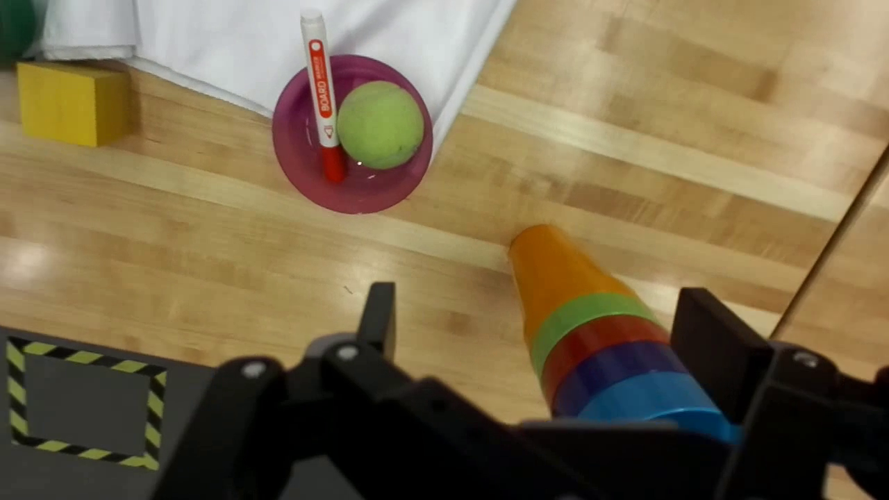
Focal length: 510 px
Is the green ball at (x=380, y=126) more than 10 cm in width? Answer: no
